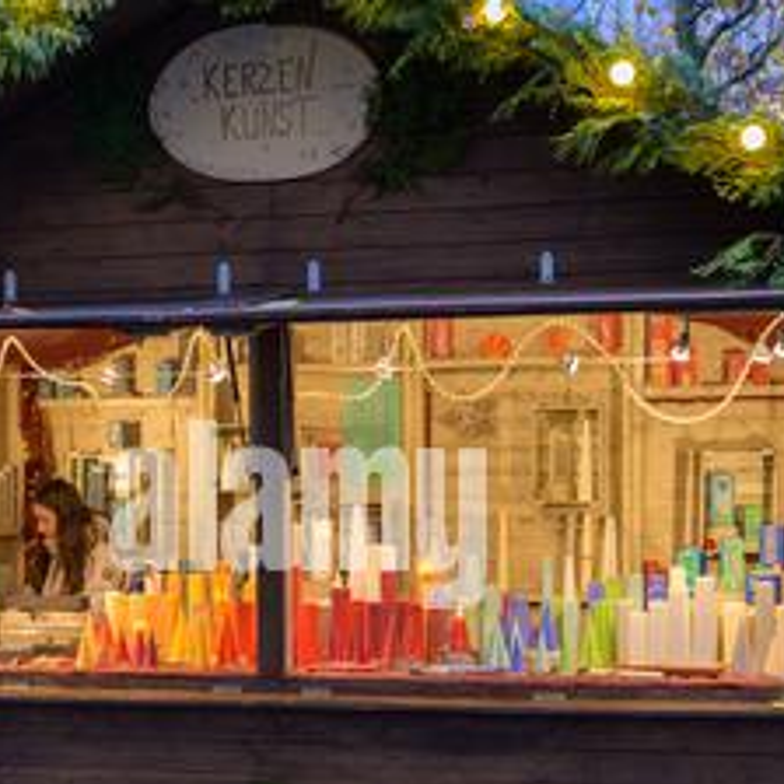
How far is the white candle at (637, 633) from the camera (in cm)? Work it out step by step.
Edges: (634, 606), (639, 668)
Real span ≈ 22.6 cm
Span in pixels = √((639 − 634)² + (668 − 606)²) = 62 px
Focal length ≈ 1810 px
Depth = focal length × real span ÷ span in pixels = 1810 × 22.6 ÷ 62 = 659.8 cm
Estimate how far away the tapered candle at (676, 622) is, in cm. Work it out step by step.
Edges: (678, 566), (677, 664)
Real span ≈ 35.9 cm
Span in pixels = √((678 − 677)² + (664 − 566)²) = 98 px
Depth = focal length × real span ÷ span in pixels = 1810 × 35.9 ÷ 98 = 663.1 cm
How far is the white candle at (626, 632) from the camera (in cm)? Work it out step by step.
Edges: (629, 602), (626, 663)
Real span ≈ 22.7 cm
Span in pixels = √((629 − 626)² + (663 − 602)²) = 61 px
Depth = focal length × real span ÷ span in pixels = 1810 × 22.7 ÷ 61 = 673.6 cm
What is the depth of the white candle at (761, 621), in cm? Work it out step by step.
Edges: (768, 578), (750, 675)
Real span ≈ 35.4 cm
Span in pixels = √((768 − 750)² + (675 − 578)²) = 99 px
Depth = focal length × real span ÷ span in pixels = 1810 × 35.4 ÷ 99 = 647.2 cm
